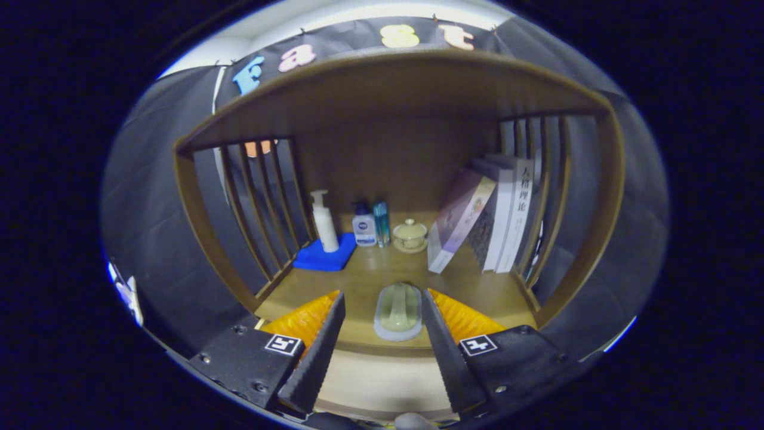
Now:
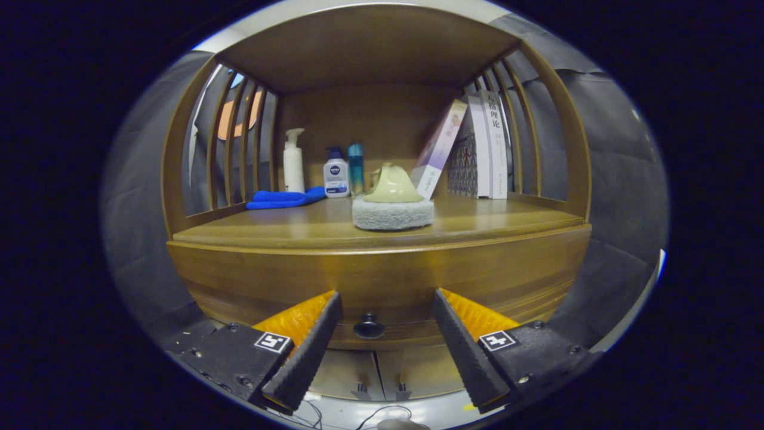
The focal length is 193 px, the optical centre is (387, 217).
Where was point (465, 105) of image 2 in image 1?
[493, 184]
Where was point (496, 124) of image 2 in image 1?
[522, 207]
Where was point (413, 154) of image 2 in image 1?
[436, 205]
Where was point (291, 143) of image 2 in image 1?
[318, 205]
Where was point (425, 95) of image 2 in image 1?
[454, 133]
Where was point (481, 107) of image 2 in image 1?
[512, 186]
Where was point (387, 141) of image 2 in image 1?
[412, 193]
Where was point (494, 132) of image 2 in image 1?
[516, 217]
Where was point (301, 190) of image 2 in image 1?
[335, 246]
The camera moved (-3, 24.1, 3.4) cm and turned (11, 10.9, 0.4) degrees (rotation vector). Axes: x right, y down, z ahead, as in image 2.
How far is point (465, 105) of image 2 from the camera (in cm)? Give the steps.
Match in image 1: (493, 184)
Lens distortion: too large to triangulate
Estimated depth: about 28.7 cm
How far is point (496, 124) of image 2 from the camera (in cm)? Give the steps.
Match in image 1: (522, 207)
Lens distortion: too large to triangulate
Estimated depth: about 28.4 cm
